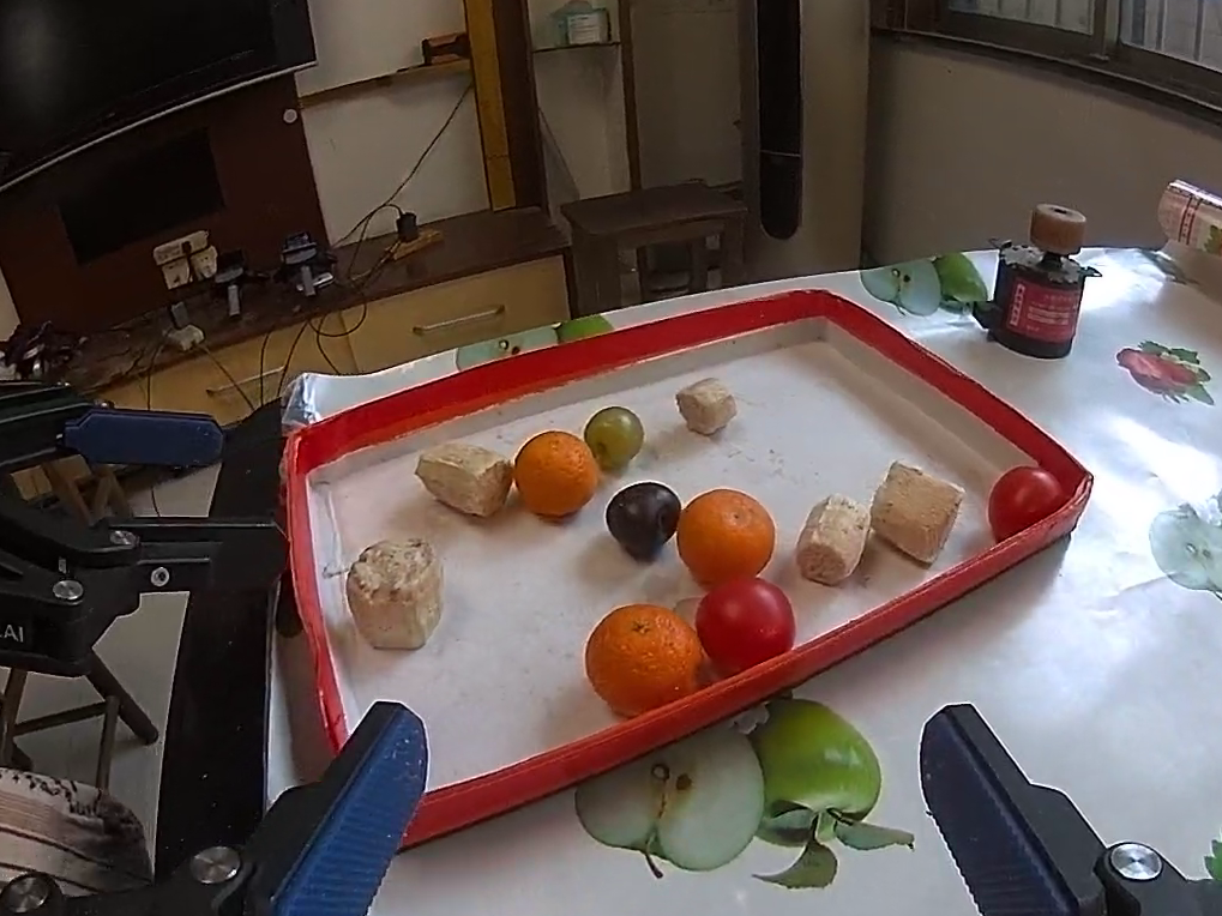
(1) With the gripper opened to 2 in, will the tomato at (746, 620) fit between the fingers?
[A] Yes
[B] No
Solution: [A] Yes
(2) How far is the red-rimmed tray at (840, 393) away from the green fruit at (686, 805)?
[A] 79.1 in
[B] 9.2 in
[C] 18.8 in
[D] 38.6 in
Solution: [B] 9.2 in
